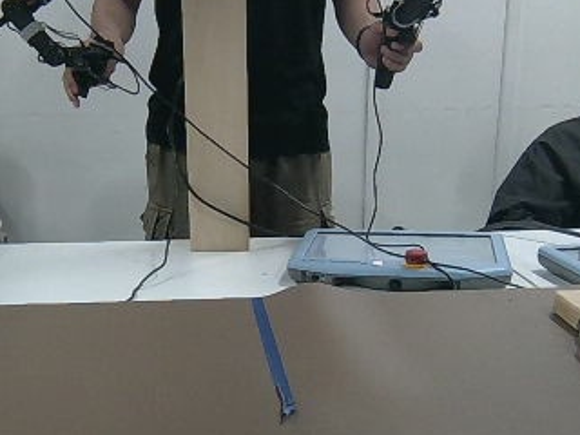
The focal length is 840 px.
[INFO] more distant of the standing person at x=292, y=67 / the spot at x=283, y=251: standing person at x=292, y=67
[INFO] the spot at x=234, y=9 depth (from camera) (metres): 1.27
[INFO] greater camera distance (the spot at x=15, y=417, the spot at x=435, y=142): spot at x=435, y=142
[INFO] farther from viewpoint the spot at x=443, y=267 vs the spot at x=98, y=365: spot at x=443, y=267
